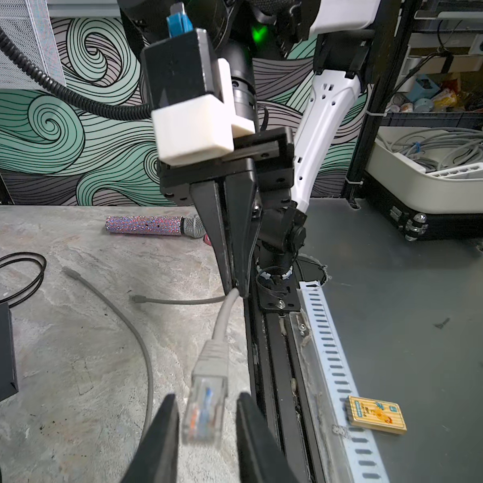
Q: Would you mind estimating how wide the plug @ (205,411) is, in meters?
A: Around 0.012 m.
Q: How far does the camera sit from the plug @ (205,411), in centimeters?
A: Around 8.2 cm.
